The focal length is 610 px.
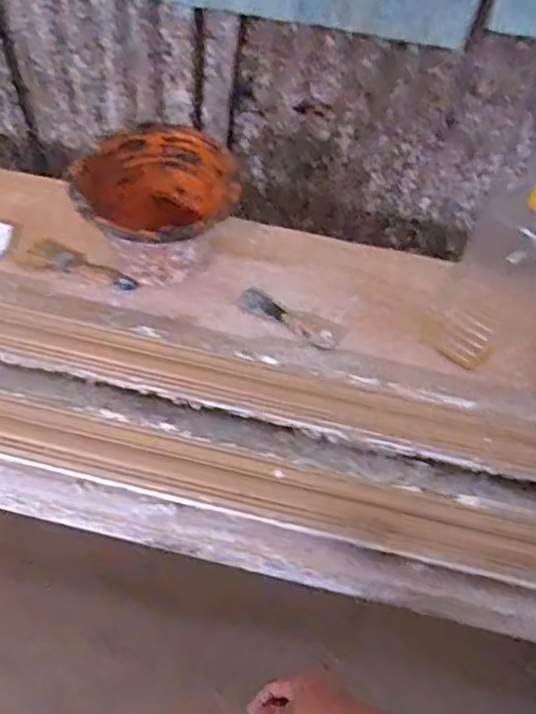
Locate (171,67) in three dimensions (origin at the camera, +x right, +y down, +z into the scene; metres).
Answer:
(-0.216, -0.634, 1.373)

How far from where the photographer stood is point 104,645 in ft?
5.31

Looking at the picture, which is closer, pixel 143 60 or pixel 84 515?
pixel 84 515

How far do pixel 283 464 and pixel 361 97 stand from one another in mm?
930

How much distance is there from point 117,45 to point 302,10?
1.431 feet

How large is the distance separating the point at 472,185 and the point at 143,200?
0.83 meters

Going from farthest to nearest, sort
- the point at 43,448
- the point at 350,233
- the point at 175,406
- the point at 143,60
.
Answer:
the point at 350,233, the point at 143,60, the point at 175,406, the point at 43,448

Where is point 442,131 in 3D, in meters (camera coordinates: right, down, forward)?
(0.377, -0.491, 1.402)

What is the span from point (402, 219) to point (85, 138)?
85.2 centimetres

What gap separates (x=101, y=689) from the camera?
5.110 ft

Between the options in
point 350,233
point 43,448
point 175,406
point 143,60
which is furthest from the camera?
point 350,233

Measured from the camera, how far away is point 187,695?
164.1 centimetres

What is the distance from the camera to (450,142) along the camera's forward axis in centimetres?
141.8

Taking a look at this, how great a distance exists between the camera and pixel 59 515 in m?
0.81

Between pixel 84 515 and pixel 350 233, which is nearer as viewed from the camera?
pixel 84 515

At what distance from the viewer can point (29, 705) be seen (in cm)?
144.6

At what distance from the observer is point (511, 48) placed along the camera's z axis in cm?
125.7

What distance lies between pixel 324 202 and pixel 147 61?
0.54m

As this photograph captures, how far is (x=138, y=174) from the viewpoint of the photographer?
1019 millimetres

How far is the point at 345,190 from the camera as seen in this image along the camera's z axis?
1572 millimetres

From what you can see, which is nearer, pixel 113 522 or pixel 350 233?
pixel 113 522

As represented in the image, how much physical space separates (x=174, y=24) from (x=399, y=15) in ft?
1.48

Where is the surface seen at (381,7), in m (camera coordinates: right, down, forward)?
(0.206, -0.647, 1.198)
